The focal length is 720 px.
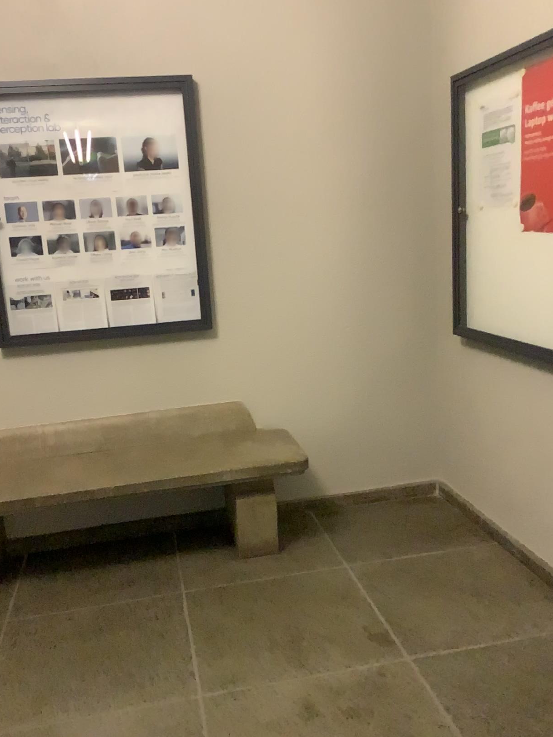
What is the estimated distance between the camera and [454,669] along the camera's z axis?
7.60 ft

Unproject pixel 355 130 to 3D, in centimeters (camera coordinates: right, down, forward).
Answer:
(37, -111, 336)

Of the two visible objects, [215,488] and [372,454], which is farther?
[372,454]

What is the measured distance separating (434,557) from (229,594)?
88 cm

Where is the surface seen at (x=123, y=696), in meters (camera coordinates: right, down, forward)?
(-0.48, 1.03, 2.27)

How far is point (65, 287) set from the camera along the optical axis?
3.23 meters

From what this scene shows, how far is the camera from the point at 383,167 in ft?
11.2

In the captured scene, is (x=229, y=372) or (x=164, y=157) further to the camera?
(x=229, y=372)

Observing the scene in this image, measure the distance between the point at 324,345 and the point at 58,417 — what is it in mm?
1306

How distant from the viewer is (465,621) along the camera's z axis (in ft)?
8.46

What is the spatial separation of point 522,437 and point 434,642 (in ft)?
2.98

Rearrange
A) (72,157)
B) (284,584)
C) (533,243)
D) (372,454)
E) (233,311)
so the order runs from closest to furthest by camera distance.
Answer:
(533,243) < (284,584) < (72,157) < (233,311) < (372,454)

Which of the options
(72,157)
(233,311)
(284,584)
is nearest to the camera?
(284,584)

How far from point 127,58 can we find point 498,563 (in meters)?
2.66

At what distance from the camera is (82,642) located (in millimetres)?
2590

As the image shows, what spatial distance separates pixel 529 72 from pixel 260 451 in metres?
1.84

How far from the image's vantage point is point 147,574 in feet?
10.1

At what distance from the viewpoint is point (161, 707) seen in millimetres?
2214

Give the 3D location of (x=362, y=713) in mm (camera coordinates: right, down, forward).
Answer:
(250, 1007, 2138)

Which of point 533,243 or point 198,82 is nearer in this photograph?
point 533,243

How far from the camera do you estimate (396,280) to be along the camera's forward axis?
3541mm

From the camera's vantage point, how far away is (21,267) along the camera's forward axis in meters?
3.17

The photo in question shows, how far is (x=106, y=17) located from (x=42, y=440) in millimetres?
1887
